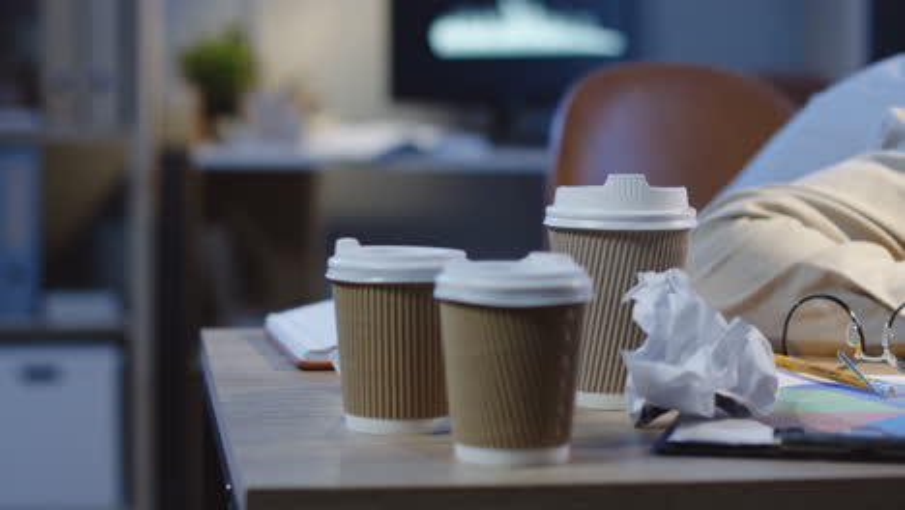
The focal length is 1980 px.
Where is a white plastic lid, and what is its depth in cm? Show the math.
Pixel: (515, 283)
Edges: (437, 283), (590, 281)
Apparent size = √((590 - 437)² + (283 - 281)²) = 153 px
True size ≈ 8.4 cm
Depth = focal length × true size / apparent size = 1980 × 8.4 / 153 = 108.7 cm
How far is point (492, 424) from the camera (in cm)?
109.1
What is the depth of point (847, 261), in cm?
150.0
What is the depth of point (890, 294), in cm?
149.6
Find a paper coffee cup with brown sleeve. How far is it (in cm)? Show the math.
Pixel: (615, 263)
Edges: (596, 408), (629, 174)
Apparent size = √((629 - 596)² + (408 - 174)²) = 236 px
True size ≈ 15.0 cm
Depth = focal length × true size / apparent size = 1980 × 15.0 / 236 = 125.8 cm
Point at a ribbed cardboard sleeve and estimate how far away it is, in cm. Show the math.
Pixel: (610, 292)
Edges: (594, 393), (627, 230)
Apparent size = √((627 - 594)² + (393 - 230)²) = 166 px
True size ≈ 10.5 cm
Depth = focal length × true size / apparent size = 1980 × 10.5 / 166 = 125.2 cm
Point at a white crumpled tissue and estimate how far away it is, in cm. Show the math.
Pixel: (693, 354)
Edges: (623, 300), (770, 408)
Apparent size = √((770 - 623)² + (408 - 300)²) = 182 px
True size ≈ 10.9 cm
Depth = focal length × true size / apparent size = 1980 × 10.9 / 182 = 118.6 cm
